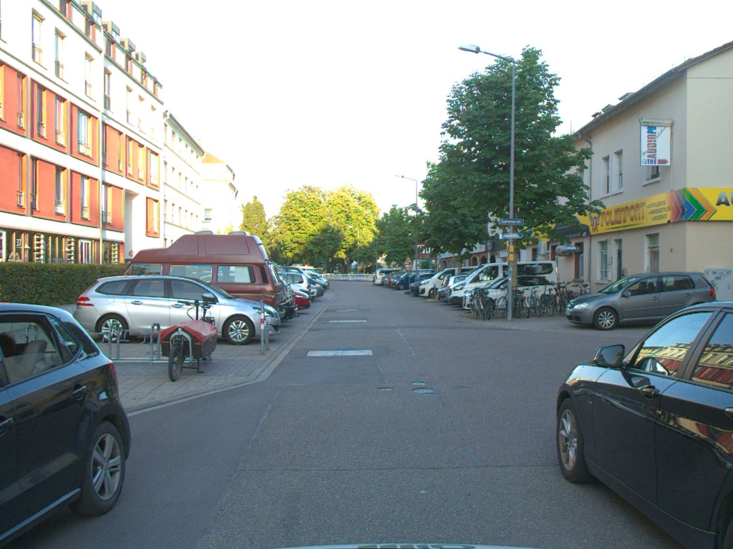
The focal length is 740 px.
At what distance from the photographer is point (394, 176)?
183 feet

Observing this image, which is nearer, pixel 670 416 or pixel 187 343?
pixel 670 416

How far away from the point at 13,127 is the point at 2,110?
95 cm

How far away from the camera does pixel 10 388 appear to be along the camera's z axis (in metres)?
4.04

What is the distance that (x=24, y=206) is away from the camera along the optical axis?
115ft

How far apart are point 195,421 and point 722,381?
5.61m

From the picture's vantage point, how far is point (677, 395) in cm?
391

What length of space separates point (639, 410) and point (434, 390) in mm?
5578

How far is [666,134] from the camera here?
82.4 feet

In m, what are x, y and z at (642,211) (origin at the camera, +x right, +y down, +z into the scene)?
(10.35, -2.26, 27.60)

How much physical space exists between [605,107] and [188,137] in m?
45.0

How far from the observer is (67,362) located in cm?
496

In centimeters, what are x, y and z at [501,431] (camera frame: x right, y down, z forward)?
(132, 146, 720)

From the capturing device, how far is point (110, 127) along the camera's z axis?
154 ft

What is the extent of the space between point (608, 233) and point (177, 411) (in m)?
26.6

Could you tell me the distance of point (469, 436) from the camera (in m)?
7.02

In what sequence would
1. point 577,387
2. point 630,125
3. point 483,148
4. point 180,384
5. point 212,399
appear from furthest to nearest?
1. point 630,125
2. point 483,148
3. point 180,384
4. point 212,399
5. point 577,387

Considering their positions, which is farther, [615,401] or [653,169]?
[653,169]

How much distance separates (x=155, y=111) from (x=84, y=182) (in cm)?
1640

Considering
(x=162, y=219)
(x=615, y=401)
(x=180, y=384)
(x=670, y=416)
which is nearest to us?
(x=670, y=416)

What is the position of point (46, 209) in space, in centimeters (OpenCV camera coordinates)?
(-1606, -309, 3728)

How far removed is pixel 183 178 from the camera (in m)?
69.5

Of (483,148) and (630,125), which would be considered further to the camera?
(630,125)
